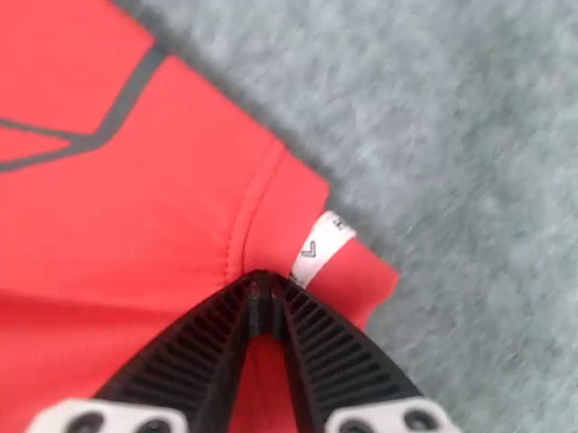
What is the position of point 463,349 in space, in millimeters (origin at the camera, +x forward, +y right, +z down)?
(158, 68, 53)

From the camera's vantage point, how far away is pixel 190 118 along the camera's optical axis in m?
0.123

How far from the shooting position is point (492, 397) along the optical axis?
16.6cm

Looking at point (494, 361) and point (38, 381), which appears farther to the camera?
point (494, 361)

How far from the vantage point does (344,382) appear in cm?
8.5

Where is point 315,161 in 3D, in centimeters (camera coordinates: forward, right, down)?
(13.2, 1.0, -1.6)

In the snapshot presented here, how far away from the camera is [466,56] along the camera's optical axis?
0.442ft

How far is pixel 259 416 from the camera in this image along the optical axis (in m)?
0.135

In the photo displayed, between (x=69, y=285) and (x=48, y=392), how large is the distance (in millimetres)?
33

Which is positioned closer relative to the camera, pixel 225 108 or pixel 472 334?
pixel 225 108

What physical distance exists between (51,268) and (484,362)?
159mm

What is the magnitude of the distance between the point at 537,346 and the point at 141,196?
0.162 meters

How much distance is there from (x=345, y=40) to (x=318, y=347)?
0.090m

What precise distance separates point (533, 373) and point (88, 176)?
18.3 cm

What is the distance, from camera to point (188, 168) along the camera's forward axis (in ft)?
0.412

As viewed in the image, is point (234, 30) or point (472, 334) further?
point (472, 334)

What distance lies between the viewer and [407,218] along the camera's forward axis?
0.143 metres

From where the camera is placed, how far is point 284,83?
125 mm

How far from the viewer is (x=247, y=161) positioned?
0.126m

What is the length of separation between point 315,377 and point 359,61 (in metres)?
0.093

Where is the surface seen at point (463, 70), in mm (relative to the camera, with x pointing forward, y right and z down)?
(135, 59, -47)
